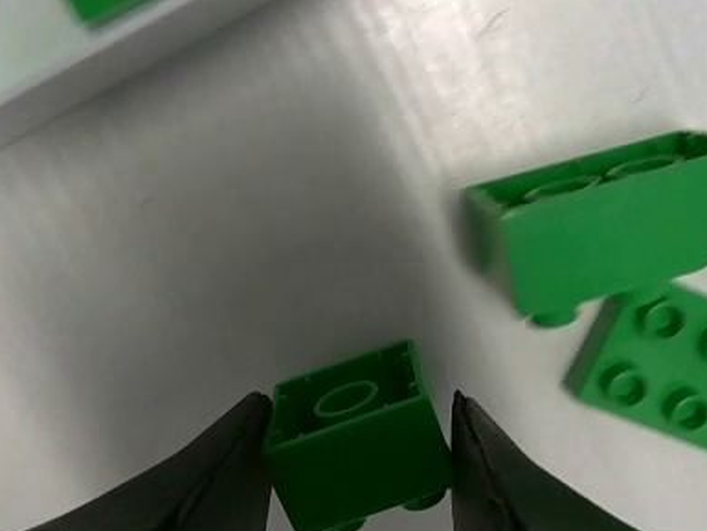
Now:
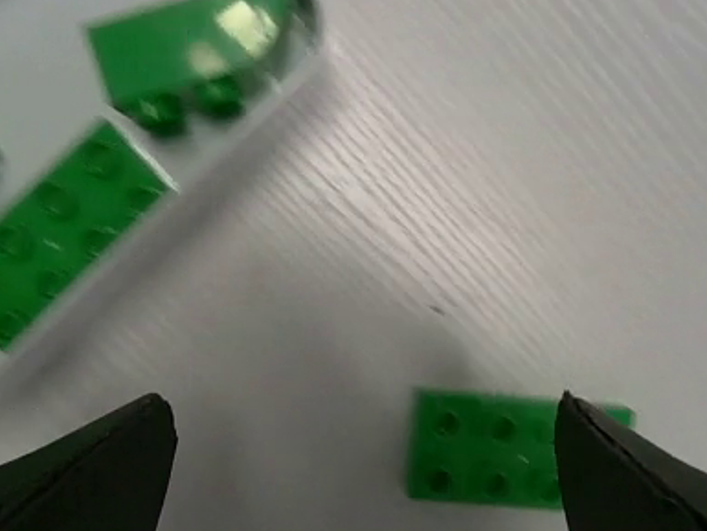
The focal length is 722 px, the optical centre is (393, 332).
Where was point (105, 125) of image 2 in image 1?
out of view
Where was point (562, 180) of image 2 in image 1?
out of view
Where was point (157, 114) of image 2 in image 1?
out of view
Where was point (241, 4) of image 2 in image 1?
out of view
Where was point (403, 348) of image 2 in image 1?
hidden
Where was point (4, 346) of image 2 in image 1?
[99, 18]
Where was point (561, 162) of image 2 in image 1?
out of view
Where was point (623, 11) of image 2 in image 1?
out of view
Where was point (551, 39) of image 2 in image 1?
out of view
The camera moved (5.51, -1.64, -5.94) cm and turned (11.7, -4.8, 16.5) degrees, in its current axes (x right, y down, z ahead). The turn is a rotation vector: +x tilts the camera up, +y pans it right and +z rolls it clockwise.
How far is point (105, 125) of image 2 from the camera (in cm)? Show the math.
Same point in image 1: out of view, so can't triangulate
Estimated depth ≈ 18.7 cm
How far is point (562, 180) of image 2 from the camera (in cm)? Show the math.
Same point in image 1: out of view, so can't triangulate
Estimated depth ≈ 20.9 cm
